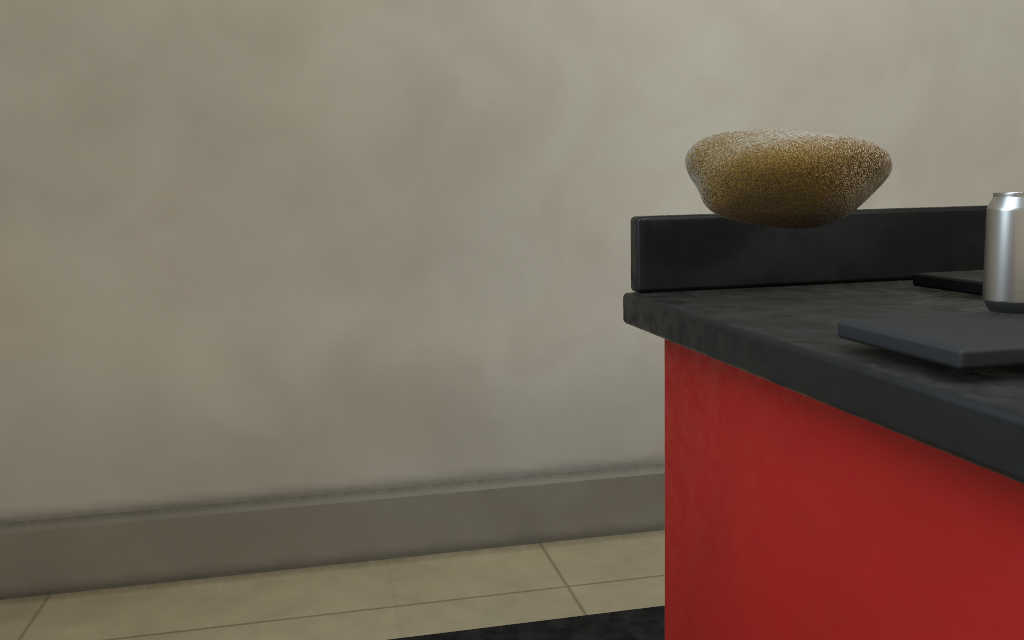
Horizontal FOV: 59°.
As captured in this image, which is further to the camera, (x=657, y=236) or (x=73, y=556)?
(x=73, y=556)

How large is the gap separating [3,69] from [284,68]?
0.699 m

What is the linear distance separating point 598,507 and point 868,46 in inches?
64.74

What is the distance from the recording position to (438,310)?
2.618 m

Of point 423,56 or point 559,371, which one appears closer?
point 423,56

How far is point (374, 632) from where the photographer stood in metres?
2.155

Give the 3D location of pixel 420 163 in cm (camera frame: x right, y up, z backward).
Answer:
(-25.9, 44.3, -255.3)

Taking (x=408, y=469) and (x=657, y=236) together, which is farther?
(x=408, y=469)

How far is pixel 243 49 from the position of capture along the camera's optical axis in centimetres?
241.7

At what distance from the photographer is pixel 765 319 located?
109.8cm

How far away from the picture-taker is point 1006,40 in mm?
2885

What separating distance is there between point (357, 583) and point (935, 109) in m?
2.280

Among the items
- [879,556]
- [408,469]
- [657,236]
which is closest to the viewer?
[879,556]

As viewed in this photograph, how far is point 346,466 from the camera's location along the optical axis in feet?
8.601

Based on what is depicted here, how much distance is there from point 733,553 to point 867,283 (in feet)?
1.788

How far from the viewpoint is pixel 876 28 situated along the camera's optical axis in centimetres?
278.7

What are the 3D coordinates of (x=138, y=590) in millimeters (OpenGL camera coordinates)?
(-1003, -727, -2421)

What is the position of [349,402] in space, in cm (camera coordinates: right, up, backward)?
(-46.9, -23.8, -259.9)

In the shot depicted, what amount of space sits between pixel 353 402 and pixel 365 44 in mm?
1005

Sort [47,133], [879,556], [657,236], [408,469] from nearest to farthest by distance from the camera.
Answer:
1. [879,556]
2. [657,236]
3. [47,133]
4. [408,469]

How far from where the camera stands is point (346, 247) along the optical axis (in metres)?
2.540

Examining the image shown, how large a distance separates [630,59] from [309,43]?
3.009 ft

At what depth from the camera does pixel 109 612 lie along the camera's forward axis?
229.5 centimetres
